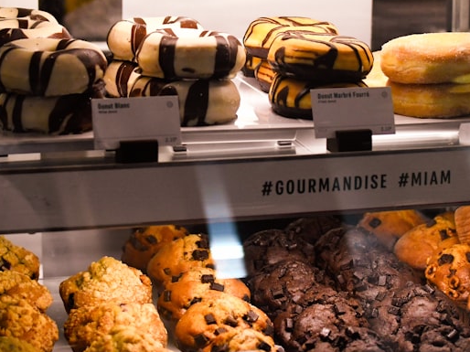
| longest extent of the price tag holder seen at (x=135, y=121) | 7.4 centimeters |
